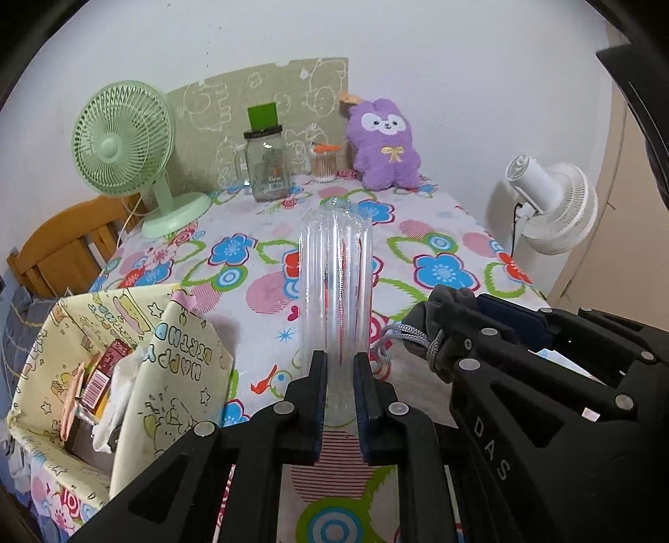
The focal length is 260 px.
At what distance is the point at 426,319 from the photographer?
145 millimetres

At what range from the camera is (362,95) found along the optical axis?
446 millimetres

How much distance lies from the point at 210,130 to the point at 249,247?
0.358 m

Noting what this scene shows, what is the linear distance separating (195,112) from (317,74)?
0.280 metres

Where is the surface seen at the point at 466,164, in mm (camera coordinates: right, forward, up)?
(358, 585, 353)

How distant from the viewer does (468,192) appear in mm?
646

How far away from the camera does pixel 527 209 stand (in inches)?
20.30

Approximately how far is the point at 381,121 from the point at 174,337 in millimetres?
500

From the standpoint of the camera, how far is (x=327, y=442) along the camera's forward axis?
16.3 cm

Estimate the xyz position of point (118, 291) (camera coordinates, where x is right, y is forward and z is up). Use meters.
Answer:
(-0.171, 0.147, 0.000)

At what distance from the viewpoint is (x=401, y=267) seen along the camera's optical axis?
0.966 ft

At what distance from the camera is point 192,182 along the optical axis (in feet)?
1.708

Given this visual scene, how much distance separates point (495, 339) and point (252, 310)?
0.229 meters

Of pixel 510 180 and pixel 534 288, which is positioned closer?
pixel 534 288

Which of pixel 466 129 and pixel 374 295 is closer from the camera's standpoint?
pixel 374 295

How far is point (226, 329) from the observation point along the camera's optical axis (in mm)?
243

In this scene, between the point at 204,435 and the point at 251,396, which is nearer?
the point at 204,435
